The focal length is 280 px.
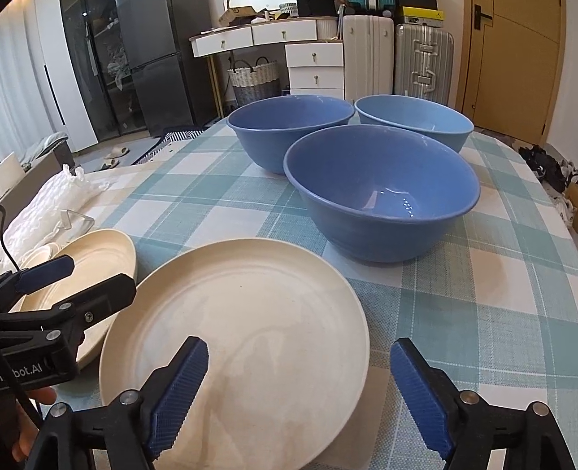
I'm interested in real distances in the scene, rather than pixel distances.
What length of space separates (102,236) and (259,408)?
29.5 centimetres

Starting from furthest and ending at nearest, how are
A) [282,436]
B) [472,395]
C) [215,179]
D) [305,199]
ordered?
[215,179] → [305,199] → [282,436] → [472,395]

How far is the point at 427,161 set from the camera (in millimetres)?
260

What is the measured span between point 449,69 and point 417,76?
225mm

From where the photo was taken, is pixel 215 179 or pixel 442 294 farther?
pixel 215 179

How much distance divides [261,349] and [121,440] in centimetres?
15.1

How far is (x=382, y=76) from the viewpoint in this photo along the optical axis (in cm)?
148.8

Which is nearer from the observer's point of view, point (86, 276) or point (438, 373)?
point (438, 373)

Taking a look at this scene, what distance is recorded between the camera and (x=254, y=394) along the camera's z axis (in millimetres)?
165

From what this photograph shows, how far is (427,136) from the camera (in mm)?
280

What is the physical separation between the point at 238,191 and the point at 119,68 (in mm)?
2604

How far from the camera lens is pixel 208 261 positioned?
0.25m

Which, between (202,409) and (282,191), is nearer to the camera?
(202,409)

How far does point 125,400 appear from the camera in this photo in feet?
0.20

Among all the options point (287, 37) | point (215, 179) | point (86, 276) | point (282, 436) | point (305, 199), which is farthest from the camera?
point (287, 37)

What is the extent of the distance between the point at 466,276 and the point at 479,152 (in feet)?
1.17

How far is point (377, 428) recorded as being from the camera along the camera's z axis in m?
0.14

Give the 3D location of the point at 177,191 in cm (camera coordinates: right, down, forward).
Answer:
(-16.9, -6.9, 39.4)

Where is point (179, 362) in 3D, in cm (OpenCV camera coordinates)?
(-3.9, 4.3, 8.4)

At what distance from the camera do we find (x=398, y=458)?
0.407 feet

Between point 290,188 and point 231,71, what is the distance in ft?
6.01

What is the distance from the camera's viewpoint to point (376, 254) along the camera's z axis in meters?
0.21

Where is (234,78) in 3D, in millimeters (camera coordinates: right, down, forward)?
(-397, -1156, 1753)
